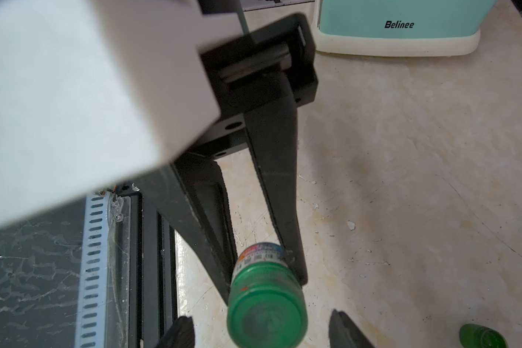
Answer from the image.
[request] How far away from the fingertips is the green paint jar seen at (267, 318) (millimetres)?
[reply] 5
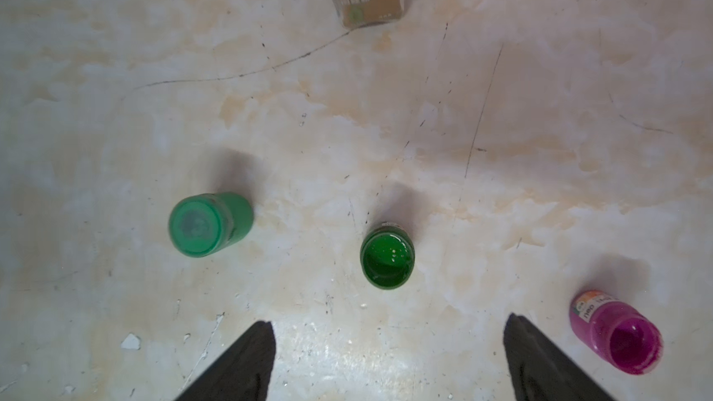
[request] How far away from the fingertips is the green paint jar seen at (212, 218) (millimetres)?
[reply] 120
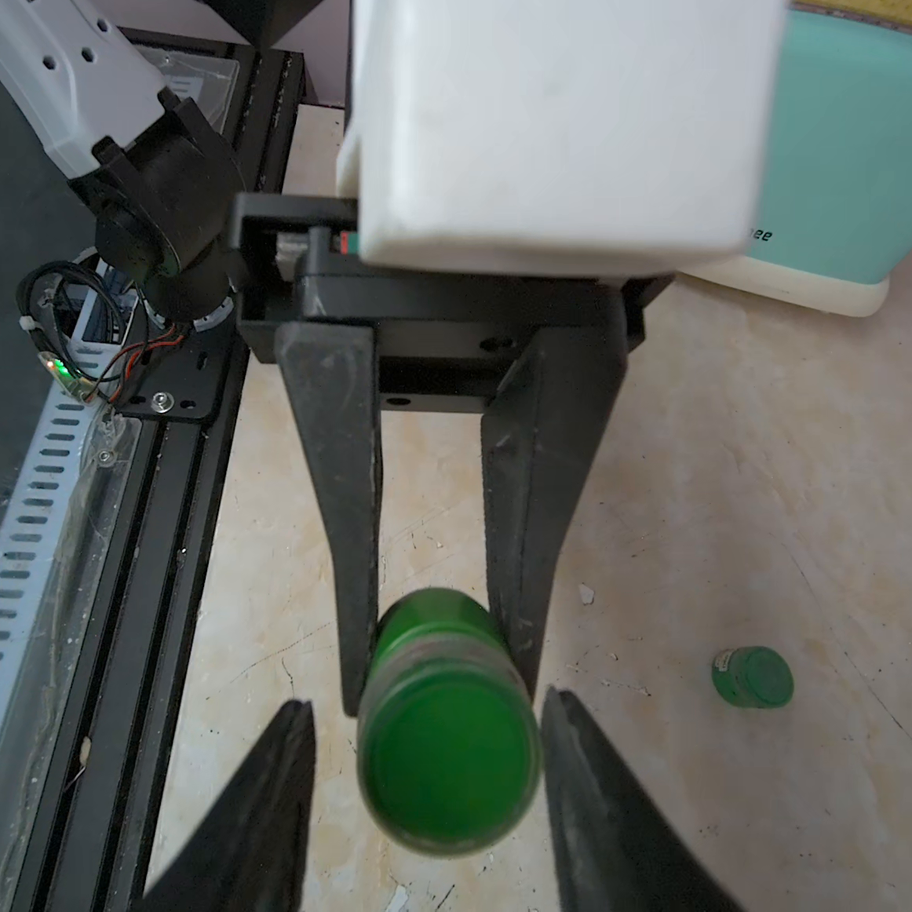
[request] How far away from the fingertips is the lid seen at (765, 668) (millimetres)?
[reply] 329
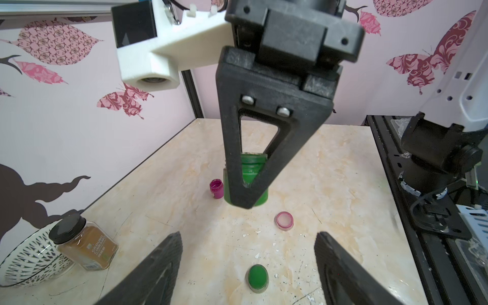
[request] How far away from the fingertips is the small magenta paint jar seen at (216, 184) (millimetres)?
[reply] 334
